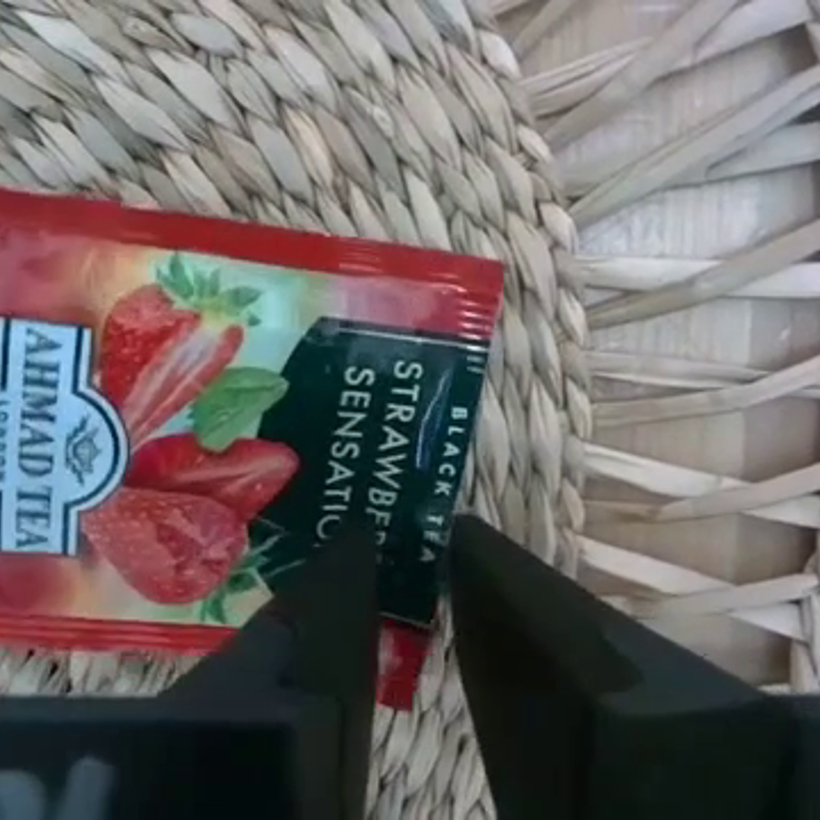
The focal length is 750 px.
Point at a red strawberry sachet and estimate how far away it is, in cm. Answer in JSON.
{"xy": [206, 376], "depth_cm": 8.7}
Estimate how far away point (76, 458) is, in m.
0.088
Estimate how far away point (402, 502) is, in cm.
9.1
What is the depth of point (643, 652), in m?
0.065
